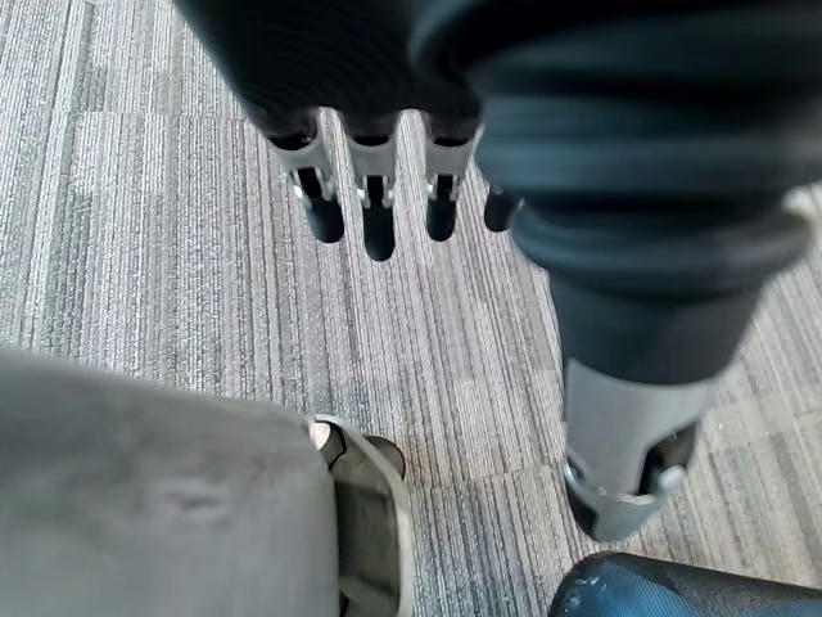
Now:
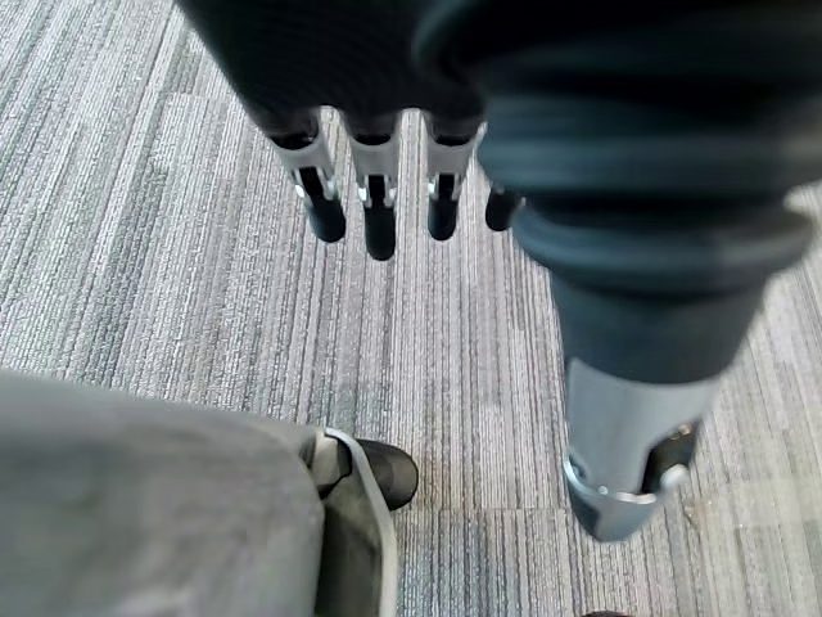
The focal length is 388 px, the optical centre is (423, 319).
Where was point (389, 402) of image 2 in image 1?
[365, 395]
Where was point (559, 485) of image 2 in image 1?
[540, 444]
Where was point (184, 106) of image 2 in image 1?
[97, 124]
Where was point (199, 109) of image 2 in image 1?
[114, 126]
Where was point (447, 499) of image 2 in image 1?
[436, 476]
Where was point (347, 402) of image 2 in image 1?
[322, 402]
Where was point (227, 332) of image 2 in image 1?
[186, 353]
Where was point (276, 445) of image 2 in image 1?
on the gripper
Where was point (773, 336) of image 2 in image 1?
hidden
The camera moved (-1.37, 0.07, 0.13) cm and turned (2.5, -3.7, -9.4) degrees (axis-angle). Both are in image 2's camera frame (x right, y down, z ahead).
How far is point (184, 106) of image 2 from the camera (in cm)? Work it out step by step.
Match in image 1: (97, 124)
Lens distortion: small
Without the rotation = (97, 124) rotated by (-2.5, 3.7, 9.4) degrees = (176, 108)
Shift in x = 176 - 184 = -8 px, too small to triangulate
Depth ≈ 47.0 cm
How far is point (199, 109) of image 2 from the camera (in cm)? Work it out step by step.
Match in image 1: (114, 126)
Lens distortion: small
Without the rotation = (114, 126) rotated by (-2.5, 3.7, 9.4) degrees = (190, 112)
Shift in x = 190 - 199 = -9 px, too small to triangulate
Depth ≈ 47.3 cm
